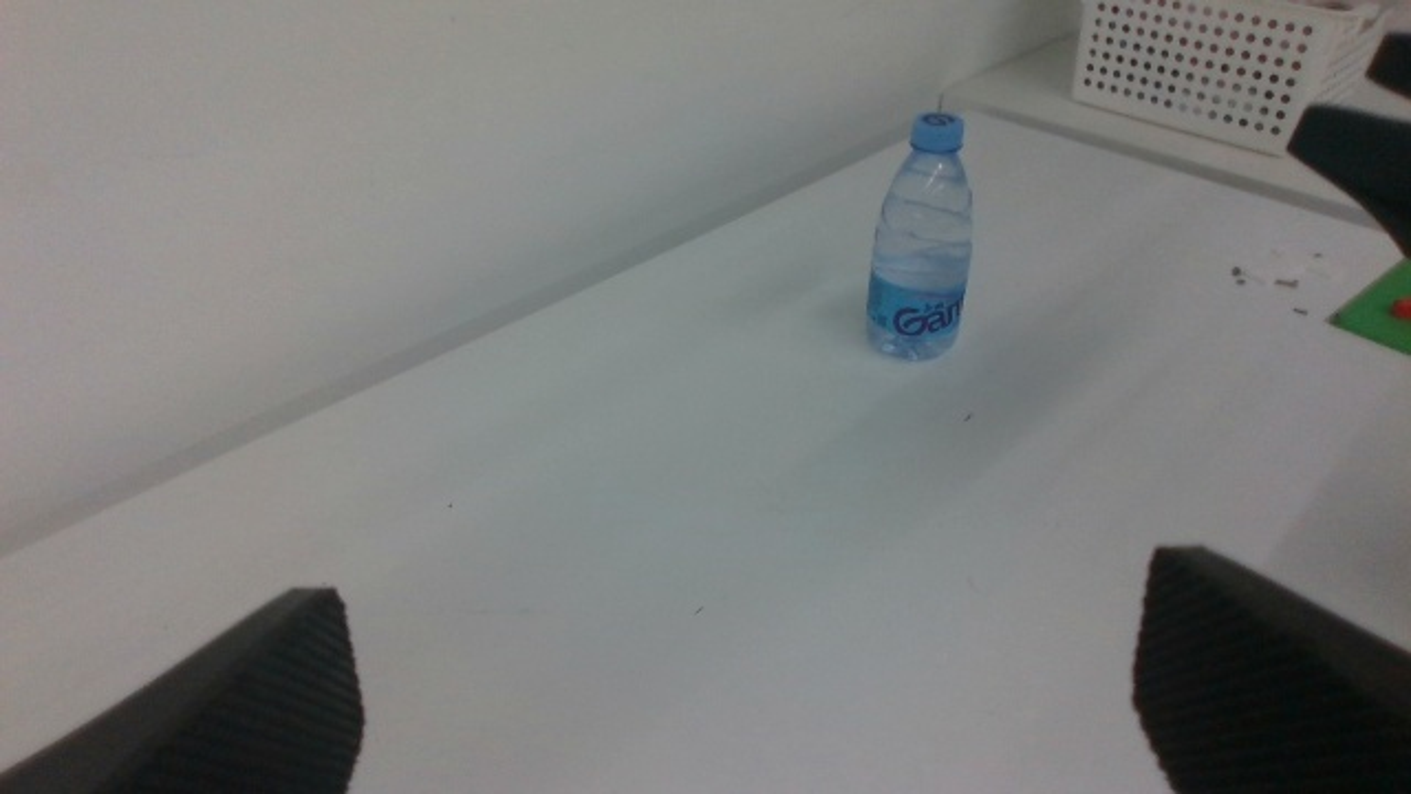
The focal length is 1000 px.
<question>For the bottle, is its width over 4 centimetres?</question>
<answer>yes</answer>
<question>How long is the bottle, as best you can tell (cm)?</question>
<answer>~16.3 centimetres</answer>
